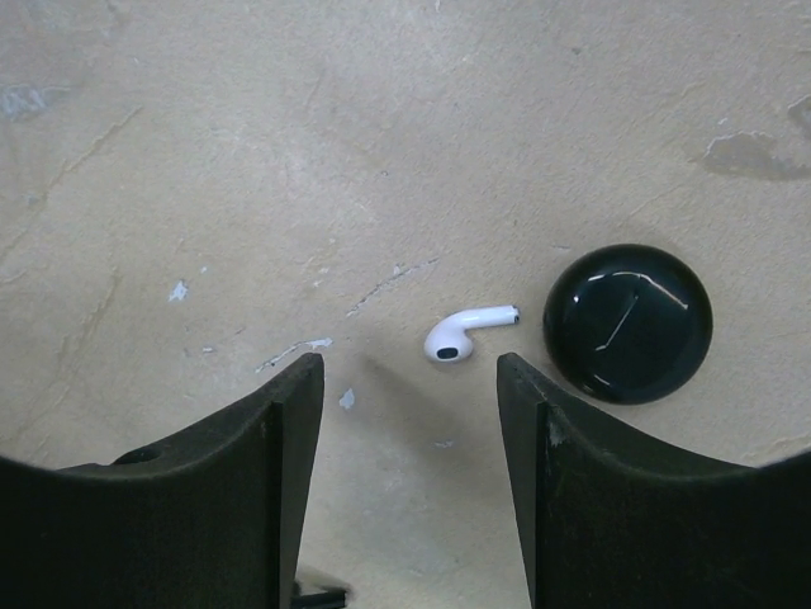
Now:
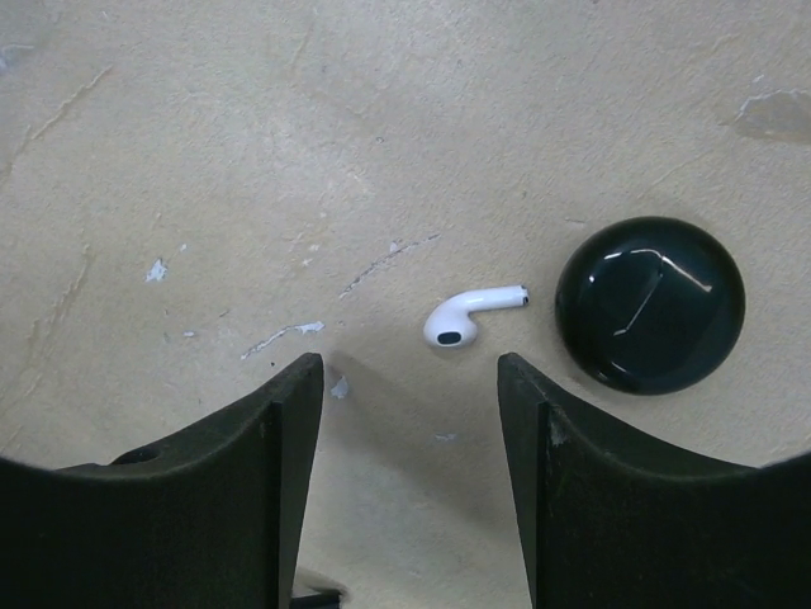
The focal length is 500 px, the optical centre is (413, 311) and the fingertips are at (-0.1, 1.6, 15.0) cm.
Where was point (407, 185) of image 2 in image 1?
[408, 214]
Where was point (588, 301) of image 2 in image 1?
[573, 319]
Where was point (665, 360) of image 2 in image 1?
[643, 373]
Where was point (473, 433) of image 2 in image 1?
[469, 440]
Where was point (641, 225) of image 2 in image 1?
[620, 251]
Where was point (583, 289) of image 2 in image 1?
[568, 308]
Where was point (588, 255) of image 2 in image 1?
[573, 278]
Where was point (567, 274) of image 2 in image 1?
[553, 295]
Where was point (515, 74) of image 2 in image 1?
[506, 115]
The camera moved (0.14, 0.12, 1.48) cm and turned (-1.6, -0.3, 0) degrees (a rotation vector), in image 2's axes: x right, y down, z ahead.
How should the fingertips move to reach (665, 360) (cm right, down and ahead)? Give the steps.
Match in image 1: (643, 373)
Lens distortion: small
Corrected for the turn = (643, 373) rotated by (1.6, 0.3, 0) degrees = (645, 359)
Disparity in x = 645 - 665 = -20 px
Pixels from centre = 645 - 413 = 232 px
Depth = (focal length · move right - pixels from centre · move ahead) / disparity = (500 · 0.14 - 232 · 1.48) / (-20) = (70 - 343.36) / (-20) = -273.36 / (-20) = 13.7 cm
Right of the camera = (x - centre x) · depth / focal length = (665 - 413) · 13.7 / 500 = 6.9 cm
Down from the camera = (y - centre y) · depth / focal length = (360 - 311) · 13.7 / 500 = 1.3 cm
From the fingertips = (right, down, depth) - fingertips = (6.9, 1.3, 13.7) - (-0.1, 1.6, 15.0) = (7.0, -0.3, -1.3) cm
Between the fingers? no
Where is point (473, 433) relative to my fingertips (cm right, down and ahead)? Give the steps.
Match in image 1: (469, 440)
Lens distortion: small
Corrected for the turn = (469, 440) rotated by (1.6, 0.3, 0) degrees = (471, 425)
Disparity in y = 425 - 433 = -8 px, too small to triangulate
Depth ≈ 15.8 cm
Right of the camera = (x - centre x) · depth / focal length = (473 - 413) · 15.8 / 500 = 1.9 cm
Down from the camera = (y - centre y) · depth / focal length = (433 - 311) · 15.8 / 500 = 3.9 cm
From the fingertips = (right, down, depth) - fingertips = (1.9, 3.9, 15.8) - (-0.1, 1.6, 15.0) = (2.0, 2.3, 0.8) cm
Between the fingers? no
